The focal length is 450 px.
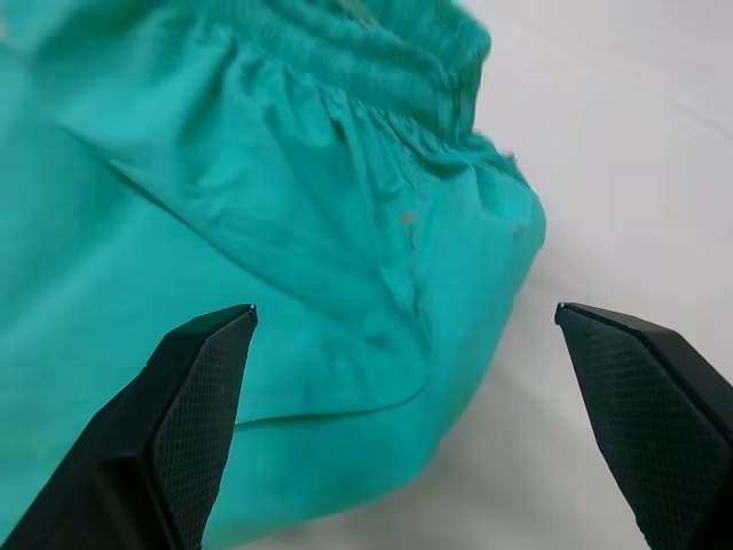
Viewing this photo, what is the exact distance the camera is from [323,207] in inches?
6.02

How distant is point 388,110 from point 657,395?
0.384ft

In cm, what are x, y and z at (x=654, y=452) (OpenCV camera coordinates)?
(4.6, 2.8, 7.0)

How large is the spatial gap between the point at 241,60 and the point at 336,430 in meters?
0.13

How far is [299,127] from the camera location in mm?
152

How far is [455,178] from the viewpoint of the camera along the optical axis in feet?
0.48

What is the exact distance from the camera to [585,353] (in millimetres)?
92

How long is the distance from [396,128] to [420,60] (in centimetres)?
2.2

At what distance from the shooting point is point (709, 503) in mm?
60

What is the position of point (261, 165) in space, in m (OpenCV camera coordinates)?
(-0.034, -0.037, 0.152)

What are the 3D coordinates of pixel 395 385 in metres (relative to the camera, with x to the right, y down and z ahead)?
(0.010, 0.033, 0.134)

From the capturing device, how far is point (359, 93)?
151 mm

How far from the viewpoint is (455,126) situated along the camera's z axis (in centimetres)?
14.9

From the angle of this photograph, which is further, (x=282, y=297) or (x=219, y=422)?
(x=282, y=297)

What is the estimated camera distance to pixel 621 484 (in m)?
0.08

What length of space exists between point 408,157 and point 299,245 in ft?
0.15

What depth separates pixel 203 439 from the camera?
7.3 cm

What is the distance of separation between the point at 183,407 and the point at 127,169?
12.1 cm

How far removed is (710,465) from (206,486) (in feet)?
0.24

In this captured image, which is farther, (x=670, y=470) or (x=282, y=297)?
(x=282, y=297)

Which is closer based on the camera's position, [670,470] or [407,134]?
[670,470]
